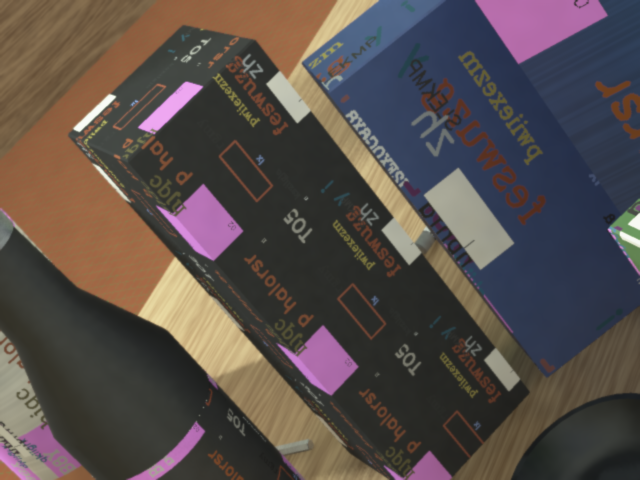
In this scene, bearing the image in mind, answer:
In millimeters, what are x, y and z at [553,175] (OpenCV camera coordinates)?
(96, -26, 639)

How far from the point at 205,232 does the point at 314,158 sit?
0.05m

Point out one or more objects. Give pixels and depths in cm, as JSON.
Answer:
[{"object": "box", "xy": [300, 254], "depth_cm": 61.0}]

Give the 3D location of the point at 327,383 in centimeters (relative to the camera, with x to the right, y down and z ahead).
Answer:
(0.3, 5.8, 62.7)

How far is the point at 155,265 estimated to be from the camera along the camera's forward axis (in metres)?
3.27

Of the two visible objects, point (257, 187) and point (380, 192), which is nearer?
point (257, 187)

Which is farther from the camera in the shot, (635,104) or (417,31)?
(417,31)

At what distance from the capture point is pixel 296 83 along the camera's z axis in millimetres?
1072

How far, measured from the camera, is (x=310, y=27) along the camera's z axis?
146.46 inches

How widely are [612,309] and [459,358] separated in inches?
2.85

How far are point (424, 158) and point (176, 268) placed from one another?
14.95 inches

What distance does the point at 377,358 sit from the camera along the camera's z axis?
25.04 inches

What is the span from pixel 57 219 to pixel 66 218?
0.132 ft

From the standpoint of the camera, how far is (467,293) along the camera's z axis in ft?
2.50

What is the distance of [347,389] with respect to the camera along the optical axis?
0.63 meters

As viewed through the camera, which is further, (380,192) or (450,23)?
(380,192)

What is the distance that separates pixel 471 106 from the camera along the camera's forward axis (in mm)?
617

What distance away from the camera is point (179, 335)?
907 millimetres
